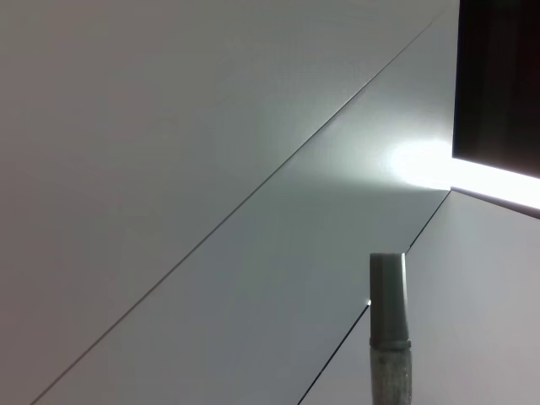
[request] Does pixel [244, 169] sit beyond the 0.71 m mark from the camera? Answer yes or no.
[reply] No
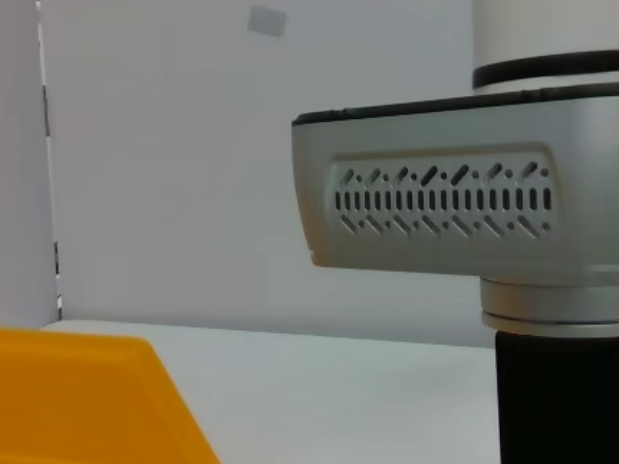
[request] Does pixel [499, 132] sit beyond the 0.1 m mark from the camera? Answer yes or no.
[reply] Yes
